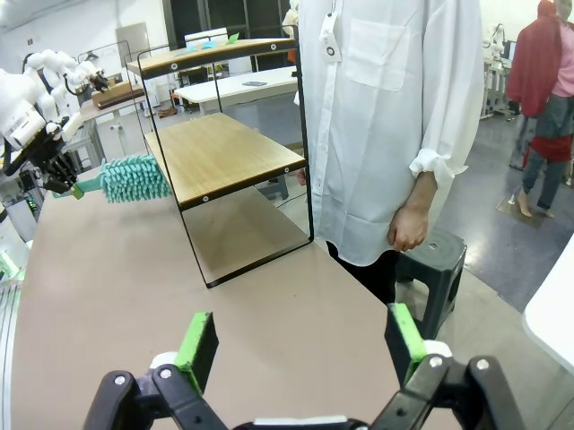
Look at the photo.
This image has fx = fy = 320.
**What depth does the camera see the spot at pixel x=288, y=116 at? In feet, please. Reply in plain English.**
About 12.7 feet from the camera.

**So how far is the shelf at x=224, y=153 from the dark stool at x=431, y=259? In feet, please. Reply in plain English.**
Around 2.8 feet, point to point.

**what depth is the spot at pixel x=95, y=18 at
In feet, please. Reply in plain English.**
The camera is 13.4 feet from the spot at pixel x=95, y=18.

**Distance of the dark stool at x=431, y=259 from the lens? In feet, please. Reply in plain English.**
It's about 3.5 feet away.

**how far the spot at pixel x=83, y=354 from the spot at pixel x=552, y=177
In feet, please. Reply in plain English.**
approx 7.4 feet

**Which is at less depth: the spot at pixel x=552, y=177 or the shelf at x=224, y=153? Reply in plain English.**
The shelf at x=224, y=153 is nearer.

